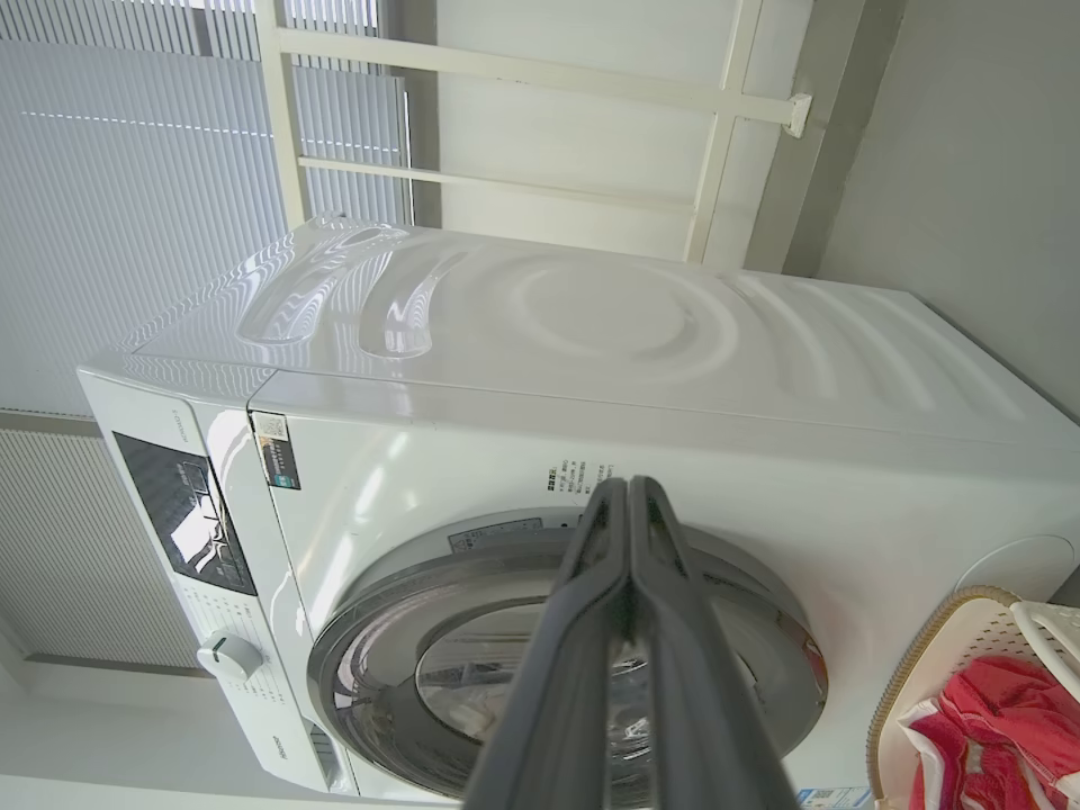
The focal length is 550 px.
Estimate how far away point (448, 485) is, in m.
0.433
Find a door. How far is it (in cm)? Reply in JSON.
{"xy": [493, 660], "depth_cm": 54.8}
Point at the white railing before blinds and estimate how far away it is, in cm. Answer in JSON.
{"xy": [522, 68], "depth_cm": 110.8}
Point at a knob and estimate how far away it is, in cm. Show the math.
Position in the image: (227, 656)
Opposite edges: (209, 637), (250, 675)
Span in pixels = √((250 - 209)² + (675 - 637)²) = 56 px
Actual span ≈ 5.6 cm
Distance = focal length · actual span / span in pixels = 550 · 5.6 / 56 = 55.0 cm
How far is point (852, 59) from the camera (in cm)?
96.3
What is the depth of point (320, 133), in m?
1.269
